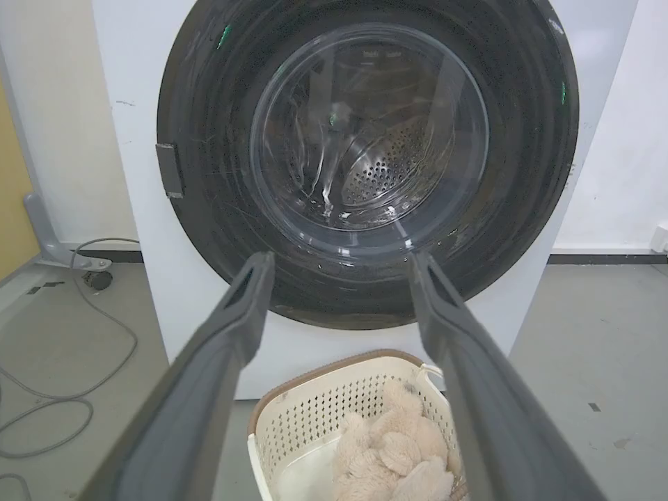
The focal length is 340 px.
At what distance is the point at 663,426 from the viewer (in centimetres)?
65.0

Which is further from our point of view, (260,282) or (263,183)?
(263,183)

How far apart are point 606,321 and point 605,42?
85.3 centimetres

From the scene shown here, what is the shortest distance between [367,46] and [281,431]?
57.3 cm

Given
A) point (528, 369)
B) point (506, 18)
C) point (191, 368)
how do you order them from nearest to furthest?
point (191, 368)
point (506, 18)
point (528, 369)

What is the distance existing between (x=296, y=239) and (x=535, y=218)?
0.341 meters

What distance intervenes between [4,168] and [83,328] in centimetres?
45.6

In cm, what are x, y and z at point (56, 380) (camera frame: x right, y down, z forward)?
(-58.4, 27.5, 72.1)

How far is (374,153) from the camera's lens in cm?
48.9

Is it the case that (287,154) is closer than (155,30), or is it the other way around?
(155,30)

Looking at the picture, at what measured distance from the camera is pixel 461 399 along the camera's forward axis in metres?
0.062

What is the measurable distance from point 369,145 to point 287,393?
39.8 cm

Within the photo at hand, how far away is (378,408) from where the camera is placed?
2.032 ft

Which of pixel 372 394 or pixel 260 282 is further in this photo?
pixel 372 394

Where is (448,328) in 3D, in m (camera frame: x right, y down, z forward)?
(0.024, 0.017, 0.072)

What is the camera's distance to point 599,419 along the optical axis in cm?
66.8

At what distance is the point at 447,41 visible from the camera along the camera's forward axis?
374 millimetres

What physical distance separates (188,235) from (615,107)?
121.1 cm

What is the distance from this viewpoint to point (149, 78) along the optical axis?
38.2 centimetres

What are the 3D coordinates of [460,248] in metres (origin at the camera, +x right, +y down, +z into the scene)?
(0.187, -0.002, 0.496)

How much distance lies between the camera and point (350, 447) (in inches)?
19.33

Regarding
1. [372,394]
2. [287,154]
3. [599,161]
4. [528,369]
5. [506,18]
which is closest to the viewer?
[506,18]

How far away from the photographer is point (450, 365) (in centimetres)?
6.9
